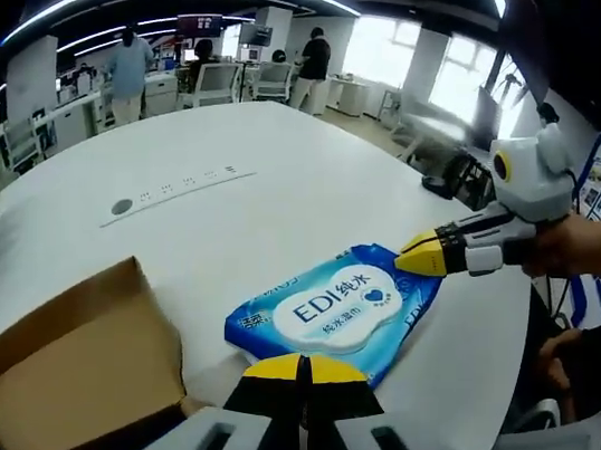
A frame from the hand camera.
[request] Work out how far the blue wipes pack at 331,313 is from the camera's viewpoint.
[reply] It's 16.2 cm away.
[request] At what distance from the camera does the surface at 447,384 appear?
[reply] About 17.7 cm.
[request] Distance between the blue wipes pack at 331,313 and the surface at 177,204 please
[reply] roughly 28.8 cm
